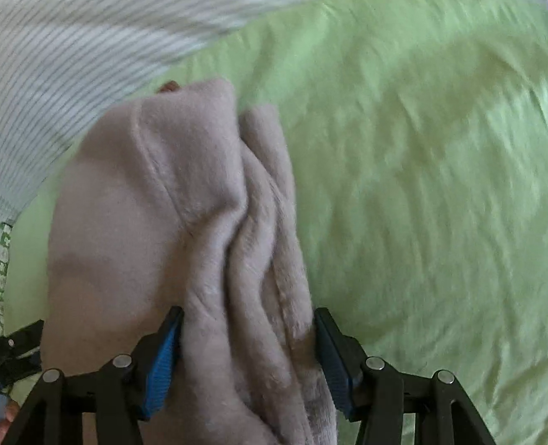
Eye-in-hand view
Need depth of the surface at (228, 155) from the camera. Roughly is fine. Tell me briefly. I'd say 0.13 m.
Report the point-to-point distance between the surface at (228, 155) and the surface at (312, 353). Roughly is fine. Tell me briefly. 0.11 m or so.
the depth at the surface at (150, 190)? Roughly is fine. Tell me briefly. I'd say 0.14 m.
For this image, determine the depth of the surface at (312, 353). Roughly is fine. Tell me briefly. It's roughly 0.10 m from the lens.
How far is the surface at (326, 439) from where the picture was taken? Roughly is fine. Tell me briefly. 0.09 m or so.
